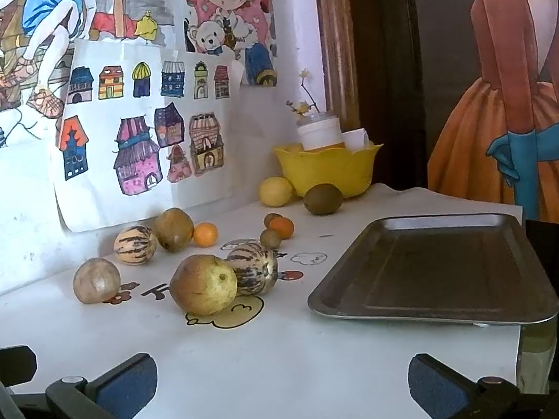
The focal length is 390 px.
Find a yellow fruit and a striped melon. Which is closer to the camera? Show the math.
Yellow fruit: at (276, 192), depth: about 69.6 cm
Striped melon: at (253, 263), depth: about 33.6 cm
Comparison: 33.6 < 69.6
Closer: striped melon
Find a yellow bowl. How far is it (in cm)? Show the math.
Position in the image: (340, 166)
Endpoints: (282, 170), (373, 171)
Apparent span = sqrt((373 - 282)^2 + (171 - 170)^2) = 91 px
Real span: about 16.9 cm
Distance from the camera = focal length * real span / apparent span = 390 * 16.9 / 91 = 72.4 cm
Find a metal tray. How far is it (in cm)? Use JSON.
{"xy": [435, 267], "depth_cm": 38.1}
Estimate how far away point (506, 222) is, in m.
0.444
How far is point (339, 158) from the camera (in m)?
0.655
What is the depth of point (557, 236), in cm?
78.7
